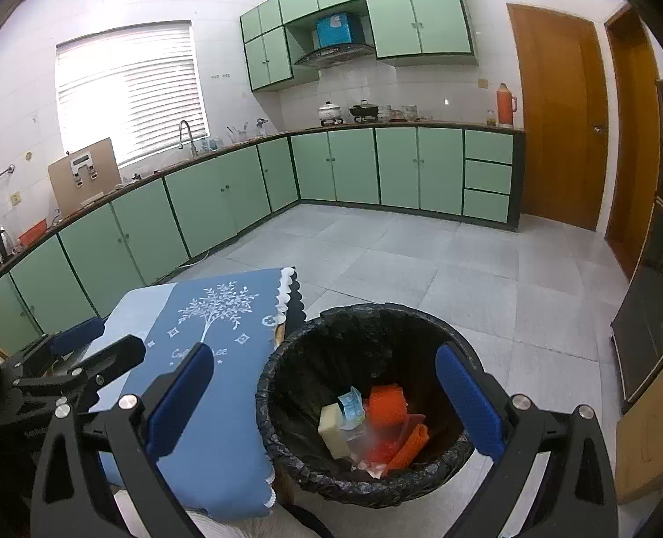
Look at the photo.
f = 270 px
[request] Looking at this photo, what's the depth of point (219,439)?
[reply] 1.0 feet.
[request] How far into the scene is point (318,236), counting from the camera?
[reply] About 6.6 feet.
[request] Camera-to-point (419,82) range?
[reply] Roughly 6.3 feet.
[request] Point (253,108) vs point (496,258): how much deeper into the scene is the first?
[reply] By about 3.5 feet.
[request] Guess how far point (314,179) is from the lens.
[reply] I'd estimate 8.3 feet.
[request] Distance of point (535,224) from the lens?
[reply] Approximately 5.8 feet.
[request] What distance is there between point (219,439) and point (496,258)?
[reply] 5.4 feet
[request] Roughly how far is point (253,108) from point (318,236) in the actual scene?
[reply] approx 5.9 feet
